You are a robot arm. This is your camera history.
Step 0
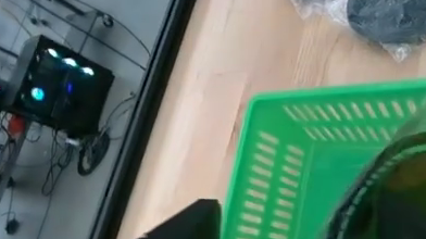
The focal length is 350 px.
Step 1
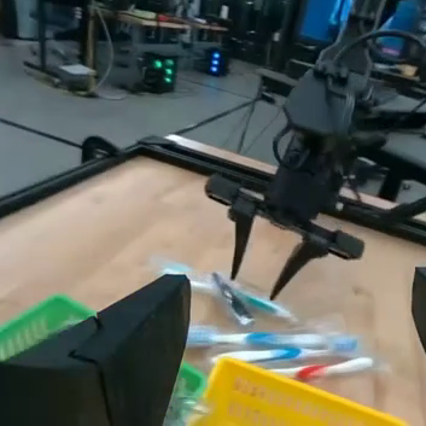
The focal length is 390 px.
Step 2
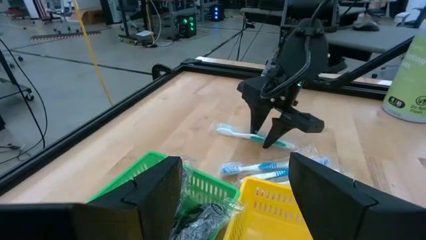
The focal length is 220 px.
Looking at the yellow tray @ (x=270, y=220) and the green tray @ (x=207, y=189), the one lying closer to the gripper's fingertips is the green tray.
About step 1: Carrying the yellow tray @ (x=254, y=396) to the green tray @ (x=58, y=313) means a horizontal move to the left in the frame.
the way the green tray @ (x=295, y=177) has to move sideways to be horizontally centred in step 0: left.
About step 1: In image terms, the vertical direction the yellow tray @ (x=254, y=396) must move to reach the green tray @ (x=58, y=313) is up.
